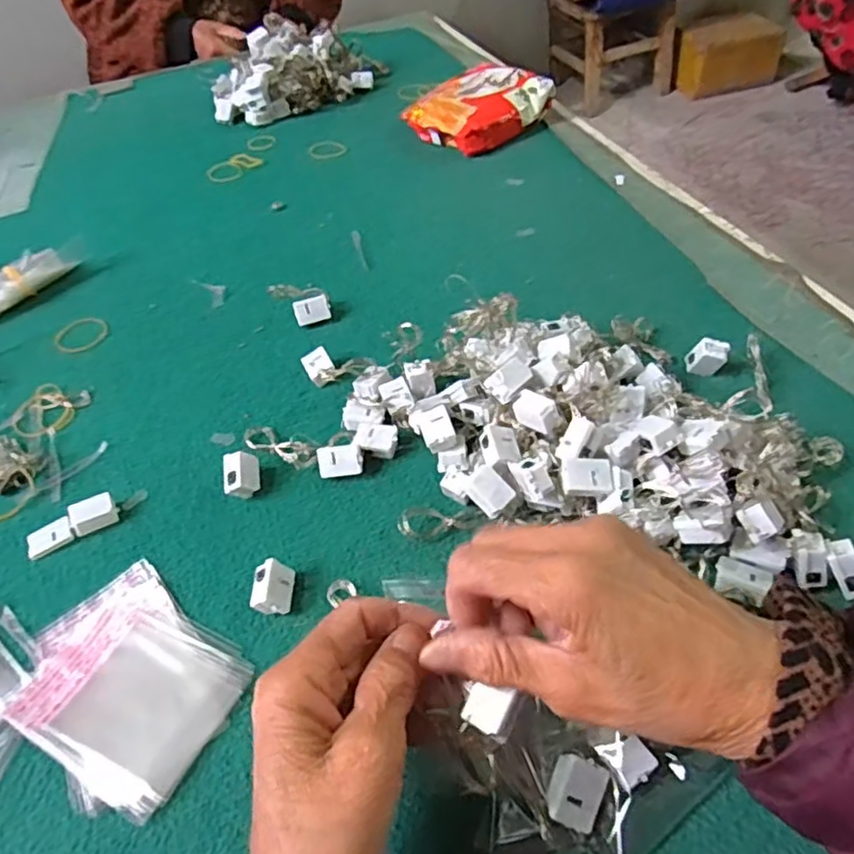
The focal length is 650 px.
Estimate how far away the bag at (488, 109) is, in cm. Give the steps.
Edges: (423, 142), (544, 76)
Real span ≈ 15.5 cm
Apparent span = sqrt((544 - 423)^2 + (142 - 76)^2) = 138 px
Distance = focal length * real span / apparent span = 650 * 15.5 / 138 = 73.0 cm
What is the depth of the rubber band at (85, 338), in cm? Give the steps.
Edges: (55, 347), (108, 323)
Real span ≈ 4.9 cm
Apparent span = sqrt((108 - 55)^2 + (347 - 323)^2) = 58 px
Distance = focal length * real span / apparent span = 650 * 4.9 / 58 = 54.9 cm
